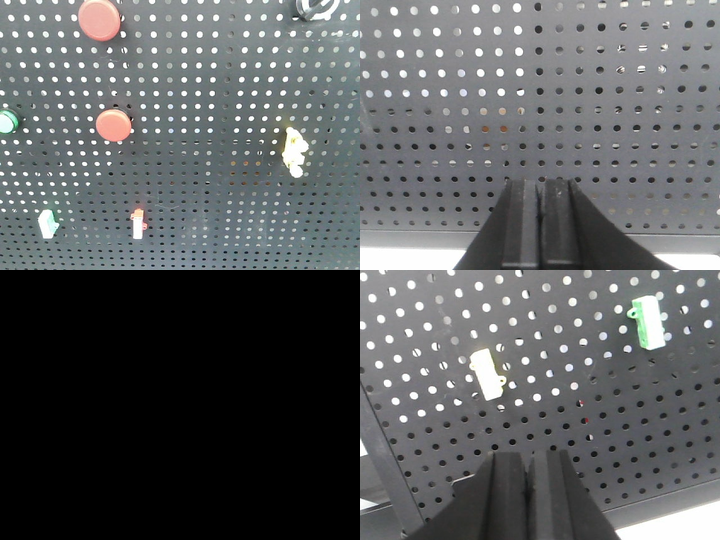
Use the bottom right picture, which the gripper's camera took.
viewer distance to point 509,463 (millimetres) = 102
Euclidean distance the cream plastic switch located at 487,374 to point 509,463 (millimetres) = 135
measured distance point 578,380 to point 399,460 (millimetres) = 165
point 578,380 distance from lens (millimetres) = 250
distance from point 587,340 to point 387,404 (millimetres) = 168
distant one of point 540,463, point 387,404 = point 387,404
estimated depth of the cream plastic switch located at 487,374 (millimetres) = 227
